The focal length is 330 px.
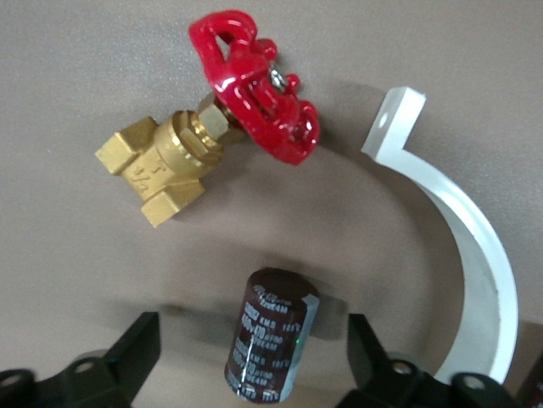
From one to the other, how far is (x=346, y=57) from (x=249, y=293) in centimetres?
9.8

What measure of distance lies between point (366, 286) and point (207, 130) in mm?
96

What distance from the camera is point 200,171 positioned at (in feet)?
0.377

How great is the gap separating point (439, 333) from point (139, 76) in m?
0.172

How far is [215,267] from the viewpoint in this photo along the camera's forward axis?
14.8cm

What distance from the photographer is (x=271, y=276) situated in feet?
0.452

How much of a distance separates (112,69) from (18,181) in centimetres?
6.5

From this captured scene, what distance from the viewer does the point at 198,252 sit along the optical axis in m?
0.146

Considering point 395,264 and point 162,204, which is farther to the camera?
point 395,264

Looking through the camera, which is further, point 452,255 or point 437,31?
point 452,255

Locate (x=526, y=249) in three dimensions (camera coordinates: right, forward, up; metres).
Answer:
(0.109, 0.141, -0.018)

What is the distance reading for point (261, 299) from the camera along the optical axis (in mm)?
123

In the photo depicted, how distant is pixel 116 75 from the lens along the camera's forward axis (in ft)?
0.422

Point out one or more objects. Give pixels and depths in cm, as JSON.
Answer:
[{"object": "dark brown electrolytic capacitor", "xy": [271, 343], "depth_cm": 12.3}]

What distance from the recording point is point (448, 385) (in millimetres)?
103

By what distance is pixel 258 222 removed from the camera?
142mm

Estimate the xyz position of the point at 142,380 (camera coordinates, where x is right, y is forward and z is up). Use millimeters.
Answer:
(-53, 131, -69)
